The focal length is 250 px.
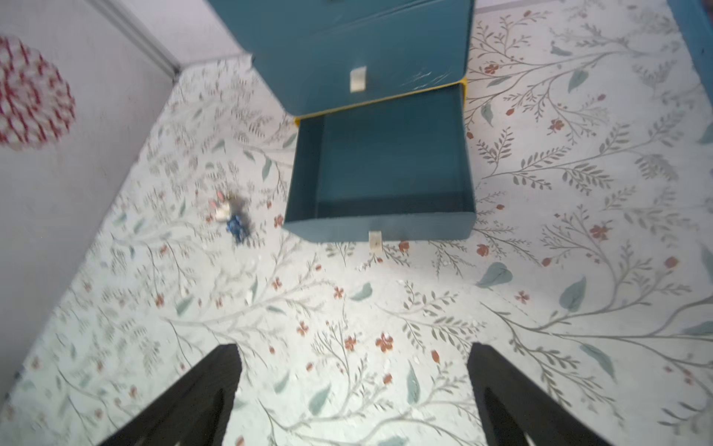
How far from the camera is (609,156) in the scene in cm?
24.4

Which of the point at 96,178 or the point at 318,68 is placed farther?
the point at 96,178

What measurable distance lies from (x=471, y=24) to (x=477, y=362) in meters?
0.218

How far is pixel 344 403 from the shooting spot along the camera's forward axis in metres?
0.251

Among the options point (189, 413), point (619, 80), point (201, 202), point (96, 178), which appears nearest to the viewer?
point (189, 413)

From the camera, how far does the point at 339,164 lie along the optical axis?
34.7 cm

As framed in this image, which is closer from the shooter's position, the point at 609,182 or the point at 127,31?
the point at 609,182

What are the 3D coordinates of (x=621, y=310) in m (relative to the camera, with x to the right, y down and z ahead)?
(0.221, 0.071, 0.205)

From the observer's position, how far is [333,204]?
0.328 meters

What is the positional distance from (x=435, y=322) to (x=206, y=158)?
44.8 cm

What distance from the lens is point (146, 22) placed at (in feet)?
1.771

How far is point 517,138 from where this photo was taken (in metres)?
0.280

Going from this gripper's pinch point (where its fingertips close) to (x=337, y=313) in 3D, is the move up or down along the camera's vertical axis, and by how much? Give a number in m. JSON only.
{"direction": "down", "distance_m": 0.049}

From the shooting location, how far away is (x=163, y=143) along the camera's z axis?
512mm

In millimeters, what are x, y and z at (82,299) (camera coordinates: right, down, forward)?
(-461, 129, 422)

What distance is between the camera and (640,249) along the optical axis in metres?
0.214

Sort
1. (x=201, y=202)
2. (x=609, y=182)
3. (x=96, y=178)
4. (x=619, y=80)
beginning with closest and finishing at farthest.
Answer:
(x=609, y=182), (x=619, y=80), (x=201, y=202), (x=96, y=178)

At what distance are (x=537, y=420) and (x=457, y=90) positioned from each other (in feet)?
0.849

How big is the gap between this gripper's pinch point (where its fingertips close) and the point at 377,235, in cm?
17.0

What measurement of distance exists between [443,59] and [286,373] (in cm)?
33.1

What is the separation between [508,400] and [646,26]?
0.426 meters

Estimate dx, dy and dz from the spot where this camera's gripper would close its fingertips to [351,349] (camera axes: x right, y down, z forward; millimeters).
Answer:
(-3, 78, 168)

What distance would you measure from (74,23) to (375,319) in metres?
0.771

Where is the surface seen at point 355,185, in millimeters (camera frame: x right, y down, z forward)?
(2, -41, 328)

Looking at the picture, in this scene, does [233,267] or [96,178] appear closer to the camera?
[233,267]

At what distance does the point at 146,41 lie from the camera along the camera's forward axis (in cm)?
57.8

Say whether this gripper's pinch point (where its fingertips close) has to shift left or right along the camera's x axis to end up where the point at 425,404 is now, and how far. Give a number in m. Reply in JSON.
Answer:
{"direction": "right", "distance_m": 0.065}
